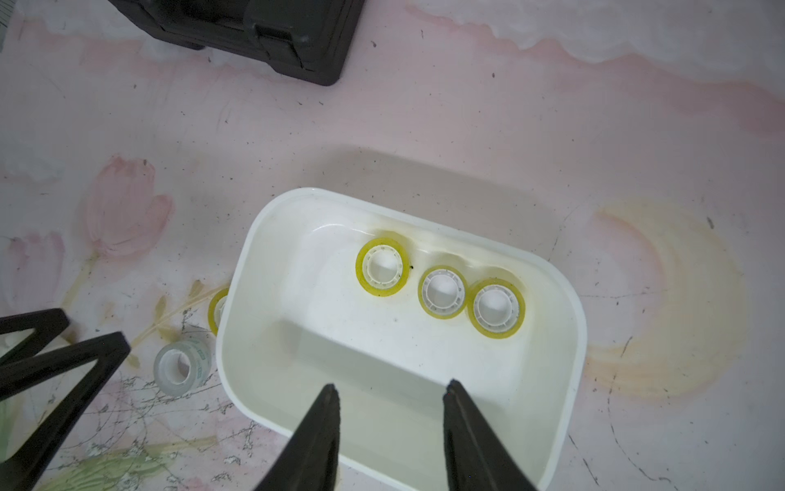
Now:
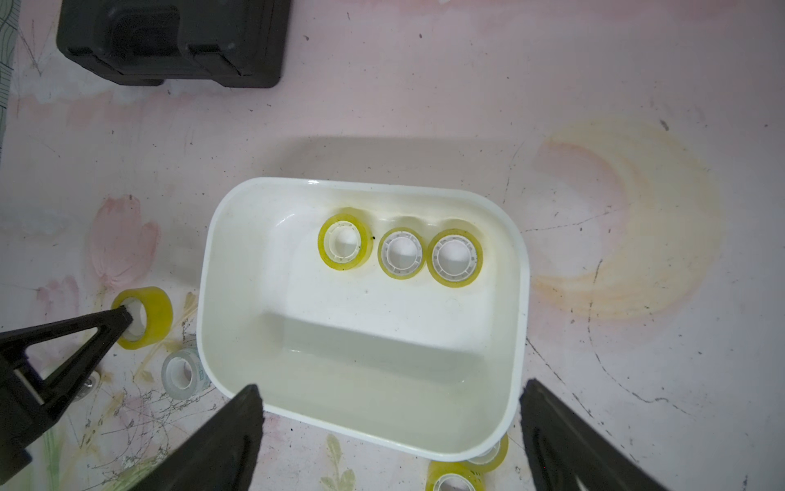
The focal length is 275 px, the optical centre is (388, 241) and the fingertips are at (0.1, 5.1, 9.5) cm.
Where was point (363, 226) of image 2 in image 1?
[406, 255]
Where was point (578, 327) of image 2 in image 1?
[599, 397]
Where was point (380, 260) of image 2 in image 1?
[419, 294]
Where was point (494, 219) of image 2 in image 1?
[550, 283]
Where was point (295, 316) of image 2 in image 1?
[314, 330]
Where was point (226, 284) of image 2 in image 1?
[253, 288]
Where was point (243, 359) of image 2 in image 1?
[255, 365]
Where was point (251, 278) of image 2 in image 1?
[276, 282]
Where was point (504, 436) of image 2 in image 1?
out of view
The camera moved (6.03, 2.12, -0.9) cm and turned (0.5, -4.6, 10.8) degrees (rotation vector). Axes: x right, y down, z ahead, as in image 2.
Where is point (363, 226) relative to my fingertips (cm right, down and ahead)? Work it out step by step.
In image 1: (406, 255)
Lens distortion: small
With the camera's turn undone = (406, 255) rotated by (-0.5, 4.6, -10.8) degrees = (431, 252)
Parallax in x = 431 − 363 = 68 px
Pixels from centre = 431 − 388 = 43 px
Depth = (focal length × move right − pixels from centre × move ahead) / parallax = (275 × 6.03 − 43 × (-0.9)) / 68 = (1658.25 − (-38.7)) / 68 = 1696.95 / 68 = 25.0 cm
Right of the camera ≈ -2.2 cm
Down from the camera ≈ -1.2 cm
Offset = (right, down, depth) − fingertips = (-2.2, -1.2, 25.0) − (0.1, 5.1, 9.5) = (-2.3, -6.3, 15.5) cm
Between the fingers? no
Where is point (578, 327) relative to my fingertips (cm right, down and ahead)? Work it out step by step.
In image 1: (599, 397)
Lens distortion: small
With the camera's turn undone = (599, 397) rotated by (-0.5, 4.6, -10.8) degrees = (666, 364)
Parallax in x = 666 − 578 = 88 px
Pixels from centre = 666 − 388 = 278 px
Depth = (focal length × move right − pixels from centre × move ahead) / parallax = (275 × 6.03 − 278 × (-0.9)) / 88 = (1658.25 − (-250.2)) / 88 = 1908.45 / 88 = 21.7 cm
Right of the camera ≈ 15.1 cm
Down from the camera ≈ 6.4 cm
Offset = (right, down, depth) − fingertips = (15.1, 6.4, 21.7) − (0.1, 5.1, 9.5) = (15.0, 1.3, 12.2) cm
Between the fingers? no
